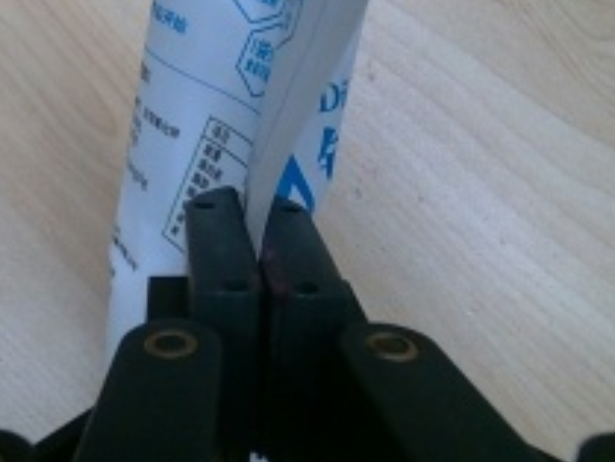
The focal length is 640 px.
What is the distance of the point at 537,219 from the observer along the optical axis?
9.66 inches

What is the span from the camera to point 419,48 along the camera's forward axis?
0.777ft

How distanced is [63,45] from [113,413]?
0.596 feet

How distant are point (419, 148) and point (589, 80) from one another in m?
0.068

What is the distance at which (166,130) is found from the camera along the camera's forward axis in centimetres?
13.8

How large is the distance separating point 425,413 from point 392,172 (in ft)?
0.570

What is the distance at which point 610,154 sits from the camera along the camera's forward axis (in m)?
0.252

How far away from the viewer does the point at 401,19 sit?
23.6 cm

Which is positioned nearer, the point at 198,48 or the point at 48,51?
the point at 198,48

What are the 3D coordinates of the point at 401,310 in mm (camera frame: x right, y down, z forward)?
(31, 28, 233)

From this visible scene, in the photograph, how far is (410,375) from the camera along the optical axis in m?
0.071

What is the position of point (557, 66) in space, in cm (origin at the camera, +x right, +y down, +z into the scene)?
(8.8, -5.9, 24.8)

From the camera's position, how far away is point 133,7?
214 mm

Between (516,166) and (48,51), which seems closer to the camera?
(48,51)

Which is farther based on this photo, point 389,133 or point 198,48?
point 389,133

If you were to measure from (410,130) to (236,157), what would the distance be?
116 mm

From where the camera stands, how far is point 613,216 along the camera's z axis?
252 mm

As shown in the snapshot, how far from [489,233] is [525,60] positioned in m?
0.064

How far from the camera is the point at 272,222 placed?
10.7 cm

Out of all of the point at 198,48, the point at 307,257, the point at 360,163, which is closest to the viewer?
the point at 307,257

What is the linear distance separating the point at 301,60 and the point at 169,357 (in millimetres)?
52

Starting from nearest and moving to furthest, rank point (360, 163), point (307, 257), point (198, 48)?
point (307, 257)
point (198, 48)
point (360, 163)

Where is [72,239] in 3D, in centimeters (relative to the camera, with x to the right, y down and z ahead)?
(-8.0, 0.3, 20.8)
